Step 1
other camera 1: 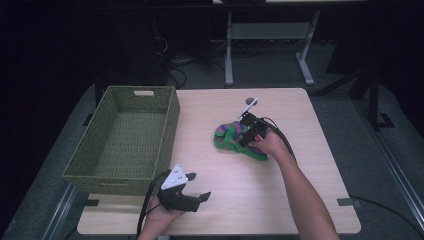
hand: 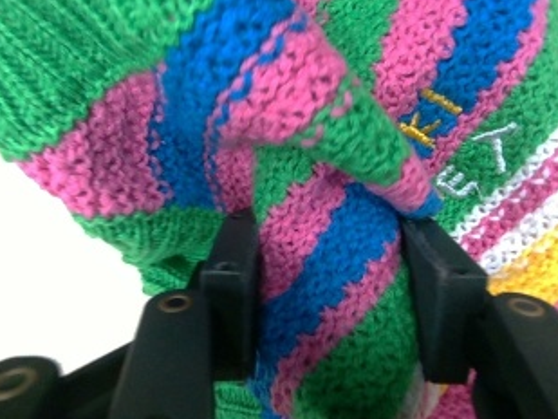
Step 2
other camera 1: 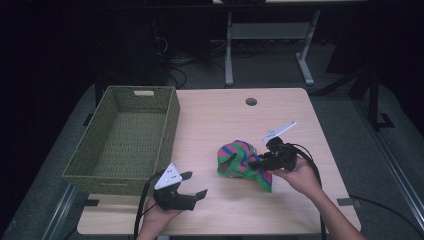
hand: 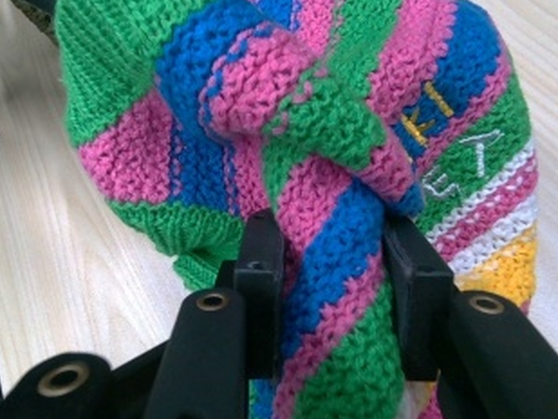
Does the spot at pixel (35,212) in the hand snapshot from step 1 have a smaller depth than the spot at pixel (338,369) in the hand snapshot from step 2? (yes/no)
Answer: no
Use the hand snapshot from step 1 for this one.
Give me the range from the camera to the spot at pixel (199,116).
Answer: 7.4 centimetres
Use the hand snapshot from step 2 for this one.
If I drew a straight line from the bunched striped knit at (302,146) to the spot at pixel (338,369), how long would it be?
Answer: 4.2 centimetres
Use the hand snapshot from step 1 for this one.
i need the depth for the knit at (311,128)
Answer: 6.9 centimetres
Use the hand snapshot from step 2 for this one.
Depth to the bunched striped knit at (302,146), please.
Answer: 7.5 centimetres
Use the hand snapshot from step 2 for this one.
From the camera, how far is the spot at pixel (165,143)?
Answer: 8.6 centimetres
